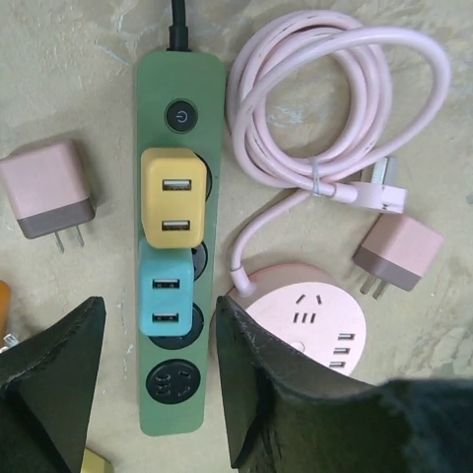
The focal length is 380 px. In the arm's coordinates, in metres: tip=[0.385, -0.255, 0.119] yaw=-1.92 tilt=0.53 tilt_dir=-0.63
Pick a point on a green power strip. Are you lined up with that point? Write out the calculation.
Green power strip: at (179, 84)
Where the gripper would land: (152, 275)
Gap right in the image: about 0.020 m
Gap up in the image: about 0.084 m
Image right, in the arm's axes = (cos(yaw), sin(yaw)) = (cos(-1.92), sin(-1.92)) = (-0.342, -0.940)
Image up, in the arm's axes = (-sin(yaw), cos(yaw)) = (0.940, -0.342)
Move = gap right * image right + gap up * image up = 0.020 * (-0.342, -0.940) + 0.084 * (0.940, -0.342) = (0.072, -0.048) m
New position = tip + move = (0.385, -0.255) + (0.072, -0.048) = (0.457, -0.303) m
Distance to move = sqrt(0.072^2 + (-0.048)^2) = 0.087 m
Lined up (within 0.02 m)? 0.087 >= 0.02, so no
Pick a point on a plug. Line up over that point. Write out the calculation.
Plug: at (172, 171)
Where the gripper would land: (152, 275)
Gap right in the image: about 0.009 m
Gap up in the image: about 0.047 m
Image right, in the arm's axes = (cos(yaw), sin(yaw)) = (cos(-1.92), sin(-1.92)) = (-0.342, -0.940)
Image up, in the arm's axes = (-sin(yaw), cos(yaw)) = (0.940, -0.342)
Move = gap right * image right + gap up * image up = 0.009 * (-0.342, -0.940) + 0.047 * (0.940, -0.342) = (0.041, -0.025) m
New position = tip + move = (0.385, -0.255) + (0.041, -0.025) = (0.426, -0.280) m
Distance to move = sqrt(0.041^2 + (-0.025)^2) = 0.048 m
Lined up before moving (within 0.02 m)? 0.048 >= 0.02, so no
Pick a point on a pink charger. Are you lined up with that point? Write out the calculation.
Pink charger: at (43, 181)
Where the gripper would land: (152, 275)
Gap right in the image: about -0.052 m
Gap up in the image: about 0.035 m
Image right, in the arm's axes = (cos(yaw), sin(yaw)) = (cos(-1.92), sin(-1.92)) = (-0.342, -0.940)
Image up, in the arm's axes = (-sin(yaw), cos(yaw)) = (0.940, -0.342)
Move = gap right * image right + gap up * image up = -0.052 * (-0.342, -0.940) + 0.035 * (0.940, -0.342) = (0.051, 0.037) m
New position = tip + move = (0.385, -0.255) + (0.051, 0.037) = (0.436, -0.218) m
Distance to move = sqrt(0.051^2 + 0.037^2) = 0.063 m
Lined up (within 0.02 m)? 0.063 >= 0.02, so no
